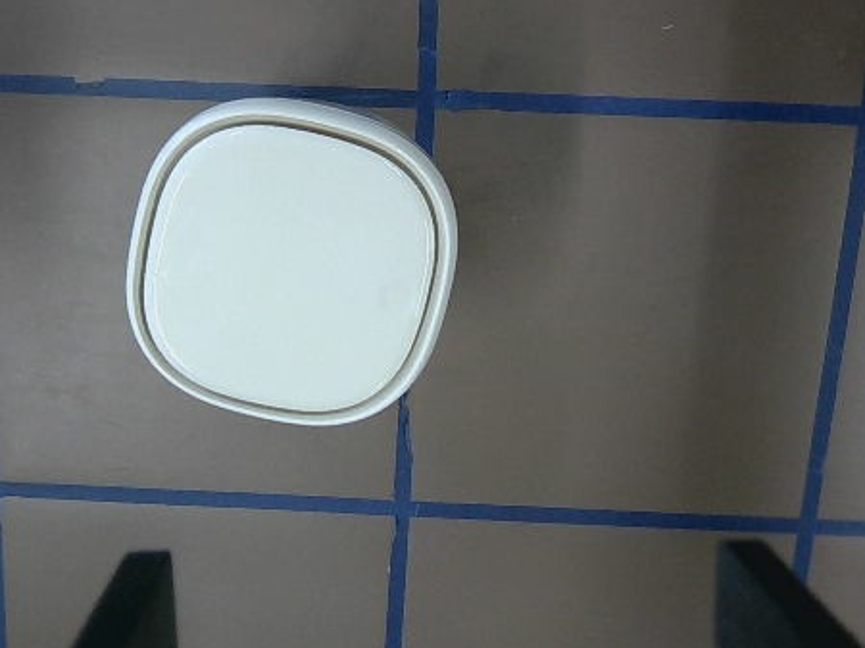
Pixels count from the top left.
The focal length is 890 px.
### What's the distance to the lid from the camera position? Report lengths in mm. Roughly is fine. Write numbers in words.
Three hundred fifty-eight millimetres

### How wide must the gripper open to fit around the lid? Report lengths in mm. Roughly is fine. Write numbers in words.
One hundred twenty-nine millimetres

